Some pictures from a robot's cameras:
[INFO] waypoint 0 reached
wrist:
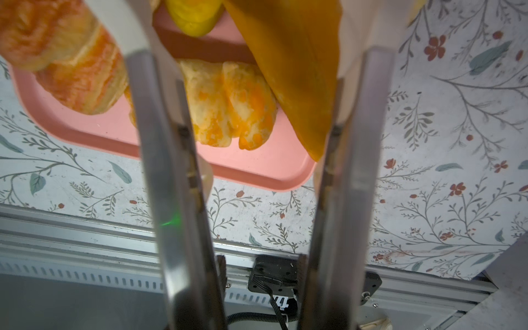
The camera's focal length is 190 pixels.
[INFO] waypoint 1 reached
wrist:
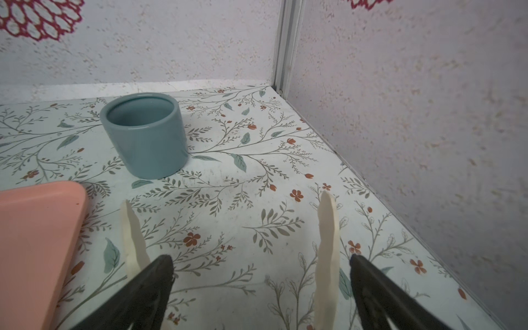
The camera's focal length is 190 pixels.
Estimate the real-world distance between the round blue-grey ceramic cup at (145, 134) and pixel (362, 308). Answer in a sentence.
The distance separating the round blue-grey ceramic cup at (145, 134) and pixel (362, 308) is roughly 20.9 centimetres.

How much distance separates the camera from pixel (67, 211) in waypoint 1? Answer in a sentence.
By my estimate, pixel (67, 211) in waypoint 1 is 18.7 centimetres from the camera.

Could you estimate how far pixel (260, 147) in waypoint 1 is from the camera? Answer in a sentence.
The camera is separated from pixel (260, 147) in waypoint 1 by 29.3 centimetres.

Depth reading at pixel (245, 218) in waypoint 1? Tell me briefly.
The depth of pixel (245, 218) in waypoint 1 is 20.5 centimetres.

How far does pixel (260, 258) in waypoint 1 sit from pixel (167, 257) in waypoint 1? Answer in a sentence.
The 3D distance between pixel (167, 257) in waypoint 1 and pixel (260, 258) in waypoint 1 comes to 10.6 centimetres.

